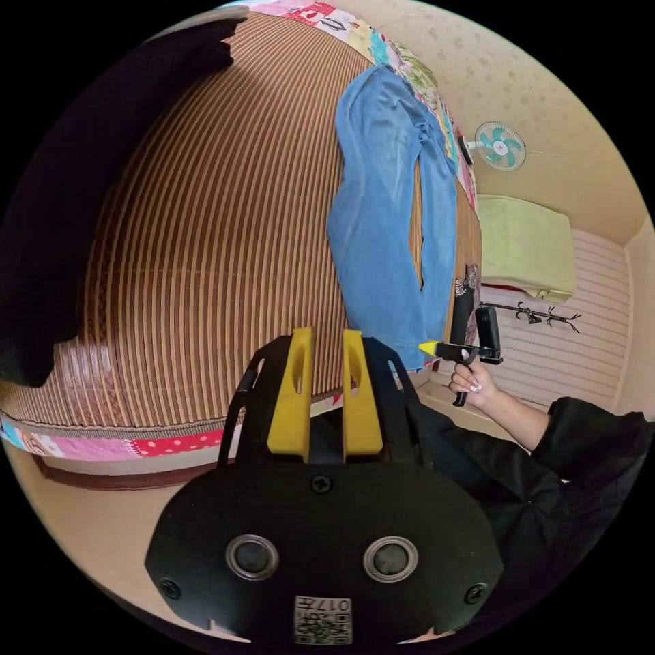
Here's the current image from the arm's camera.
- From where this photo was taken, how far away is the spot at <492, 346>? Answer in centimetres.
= 32.6
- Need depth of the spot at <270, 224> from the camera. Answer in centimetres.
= 19.5
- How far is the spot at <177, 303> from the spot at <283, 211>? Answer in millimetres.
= 158
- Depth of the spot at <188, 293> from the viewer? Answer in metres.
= 0.155
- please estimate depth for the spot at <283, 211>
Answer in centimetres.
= 20.1
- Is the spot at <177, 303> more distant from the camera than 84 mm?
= yes
